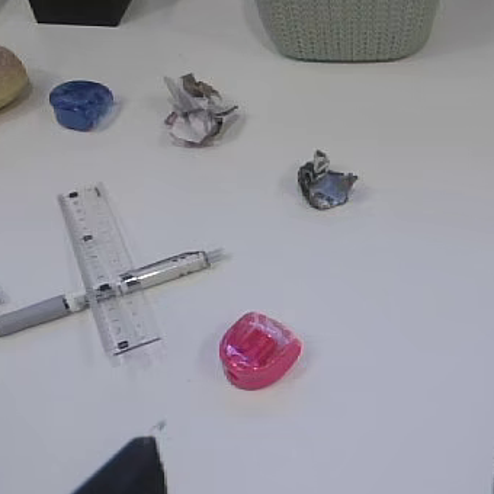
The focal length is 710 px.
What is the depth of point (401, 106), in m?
0.52
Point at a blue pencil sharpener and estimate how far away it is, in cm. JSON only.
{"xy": [80, 102], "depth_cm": 51.3}
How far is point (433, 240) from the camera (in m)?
0.44
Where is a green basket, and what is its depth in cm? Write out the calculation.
Pixel: (345, 19)
Endpoints: (262, 23), (433, 23)
Size in pixels = 433 - 262 = 171 px
Real size ≈ 13.1 cm
Depth = focal length × real size / size in pixels = 710 × 13.1 / 171 = 54.4 cm
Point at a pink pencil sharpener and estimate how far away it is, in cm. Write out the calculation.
Pixel: (259, 349)
Endpoints: (228, 381), (283, 325)
Size in pixels = √((283 - 228)² + (381 - 325)²) = 78 px
Real size ≈ 4.3 cm
Depth = focal length × real size / size in pixels = 710 × 4.3 / 78 = 39.1 cm
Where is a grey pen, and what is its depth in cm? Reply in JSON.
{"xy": [79, 300], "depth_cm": 40.9}
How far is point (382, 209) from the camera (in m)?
0.46
